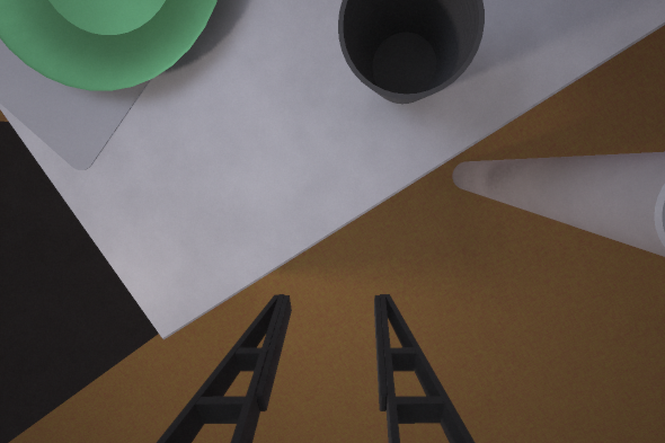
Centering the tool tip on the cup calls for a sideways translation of 48mm right.
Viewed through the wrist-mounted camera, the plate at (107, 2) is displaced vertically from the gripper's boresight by 105mm up.
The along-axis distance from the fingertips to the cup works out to 194mm.
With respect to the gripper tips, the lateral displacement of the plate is 207mm left.
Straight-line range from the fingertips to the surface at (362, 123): 188mm.
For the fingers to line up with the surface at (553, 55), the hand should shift 161mm right.
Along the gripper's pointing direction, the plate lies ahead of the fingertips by 240mm.
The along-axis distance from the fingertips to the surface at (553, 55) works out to 191mm.
